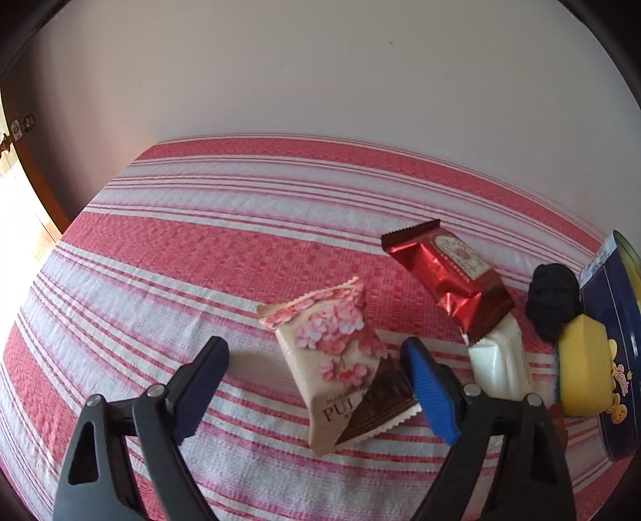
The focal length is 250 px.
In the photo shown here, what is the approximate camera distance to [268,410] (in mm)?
96

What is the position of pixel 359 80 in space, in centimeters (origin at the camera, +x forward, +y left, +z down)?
(21.7, -5.2, -22.1)

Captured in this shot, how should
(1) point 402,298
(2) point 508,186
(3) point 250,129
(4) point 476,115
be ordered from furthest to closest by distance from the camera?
(3) point 250,129 → (2) point 508,186 → (4) point 476,115 → (1) point 402,298

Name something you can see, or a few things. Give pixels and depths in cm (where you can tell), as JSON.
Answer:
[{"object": "white packet", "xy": [497, 365], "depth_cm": 8.4}, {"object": "black fabric ball", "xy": [555, 305]}, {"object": "pink floral snack packet", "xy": [337, 361]}, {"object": "striped cloth", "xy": [200, 261], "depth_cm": 14.9}, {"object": "red foil packet", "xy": [449, 281], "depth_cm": 10.1}, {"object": "blue round tin", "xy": [621, 355]}]

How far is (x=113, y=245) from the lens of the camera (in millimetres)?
161

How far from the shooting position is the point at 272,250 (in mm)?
154

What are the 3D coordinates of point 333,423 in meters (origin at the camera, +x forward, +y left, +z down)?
(0.081, -0.007, 0.057)

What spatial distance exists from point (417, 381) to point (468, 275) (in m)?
0.054

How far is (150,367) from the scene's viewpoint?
0.341 feet

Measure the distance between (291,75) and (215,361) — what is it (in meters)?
0.303

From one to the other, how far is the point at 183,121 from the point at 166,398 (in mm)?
387

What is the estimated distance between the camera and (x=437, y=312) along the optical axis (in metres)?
0.126

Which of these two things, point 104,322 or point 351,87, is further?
point 351,87

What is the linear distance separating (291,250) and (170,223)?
0.353 feet

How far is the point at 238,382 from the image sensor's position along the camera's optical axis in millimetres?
104

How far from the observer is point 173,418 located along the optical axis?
57mm

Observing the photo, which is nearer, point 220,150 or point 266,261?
point 266,261

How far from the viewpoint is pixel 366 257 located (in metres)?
0.150
